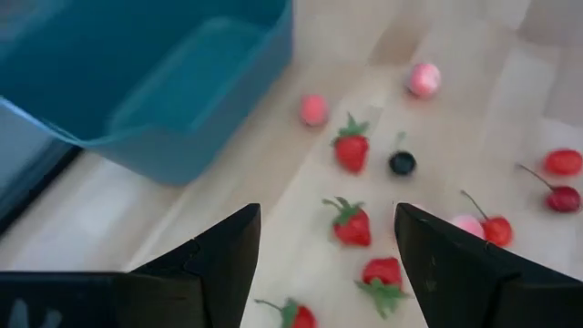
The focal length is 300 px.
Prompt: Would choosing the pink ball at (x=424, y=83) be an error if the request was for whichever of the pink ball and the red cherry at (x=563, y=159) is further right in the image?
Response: Yes

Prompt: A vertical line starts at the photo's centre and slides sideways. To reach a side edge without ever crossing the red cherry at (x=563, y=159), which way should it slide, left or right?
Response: Left

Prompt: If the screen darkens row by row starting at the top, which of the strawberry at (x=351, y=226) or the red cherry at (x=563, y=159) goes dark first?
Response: The red cherry

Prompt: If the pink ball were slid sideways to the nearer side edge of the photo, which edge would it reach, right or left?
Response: Right

